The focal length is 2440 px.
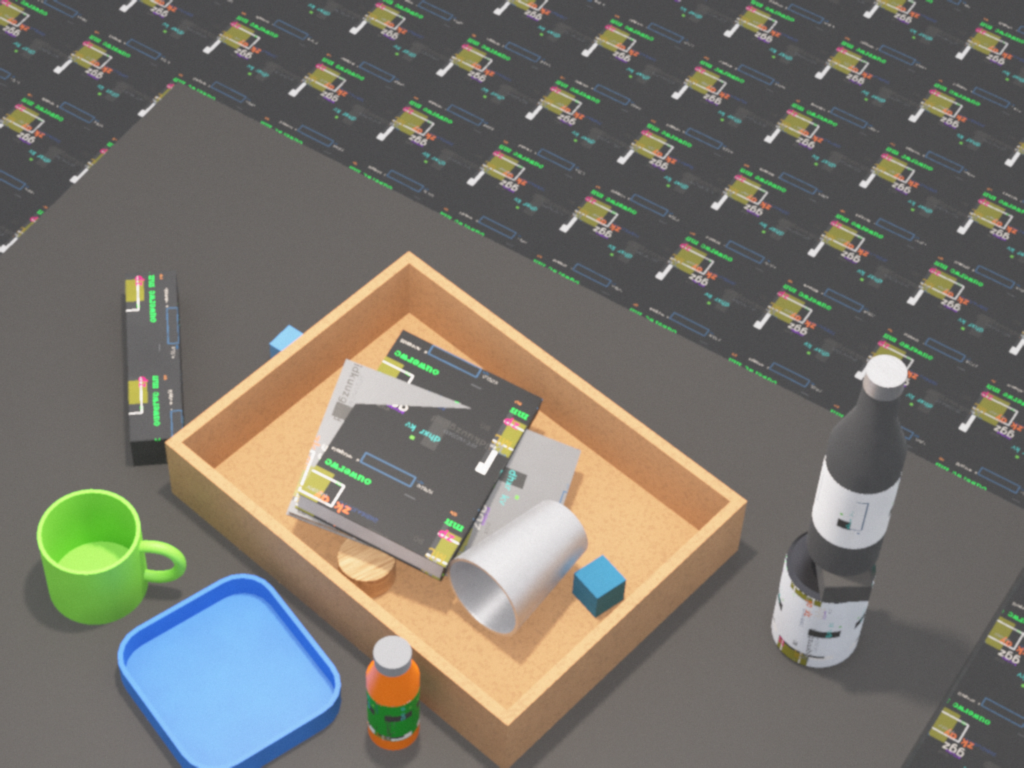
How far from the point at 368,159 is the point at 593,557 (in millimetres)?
1616

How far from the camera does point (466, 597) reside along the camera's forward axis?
2065 millimetres

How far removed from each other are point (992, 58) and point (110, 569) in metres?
2.196

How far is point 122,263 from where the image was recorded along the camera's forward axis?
7.581 feet

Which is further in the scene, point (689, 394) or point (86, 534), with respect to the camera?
point (689, 394)

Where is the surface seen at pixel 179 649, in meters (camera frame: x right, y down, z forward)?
(-0.280, 0.223, 2.052)

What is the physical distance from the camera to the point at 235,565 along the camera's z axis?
2.109 meters

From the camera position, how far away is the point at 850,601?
1973 mm

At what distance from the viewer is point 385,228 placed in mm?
2347

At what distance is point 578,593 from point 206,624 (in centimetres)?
31.7

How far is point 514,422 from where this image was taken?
2135mm

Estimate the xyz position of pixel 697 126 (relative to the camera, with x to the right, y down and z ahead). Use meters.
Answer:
(0.281, -0.390, 3.698)

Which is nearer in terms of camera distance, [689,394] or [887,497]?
[887,497]

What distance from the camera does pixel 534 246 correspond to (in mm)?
3543

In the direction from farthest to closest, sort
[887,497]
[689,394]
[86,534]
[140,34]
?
1. [140,34]
2. [689,394]
3. [86,534]
4. [887,497]

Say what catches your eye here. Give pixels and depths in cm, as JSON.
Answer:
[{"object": "book", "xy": [420, 458], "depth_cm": 209.3}, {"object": "mug", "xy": [99, 557], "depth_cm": 210.5}]

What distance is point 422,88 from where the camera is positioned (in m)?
3.728

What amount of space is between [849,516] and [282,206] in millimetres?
725
